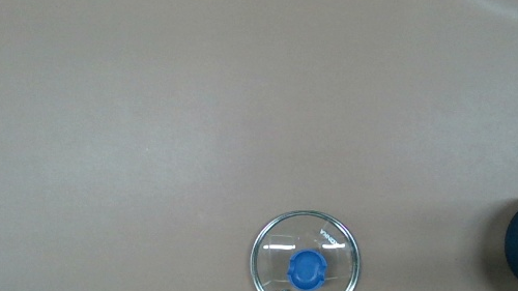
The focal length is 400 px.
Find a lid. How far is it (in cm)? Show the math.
Location: (306, 254)
Edge pixels: (251, 264), (358, 264)
Apparent size = 358 − 251 = 107 px
Actual size ≈ 17.3 cm
Distance from the camera = focal length × actual size ÷ apparent size = 400 × 17.3 ÷ 107 = 64.7 cm
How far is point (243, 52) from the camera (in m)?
0.641
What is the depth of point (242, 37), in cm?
64.1
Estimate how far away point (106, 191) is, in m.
0.650
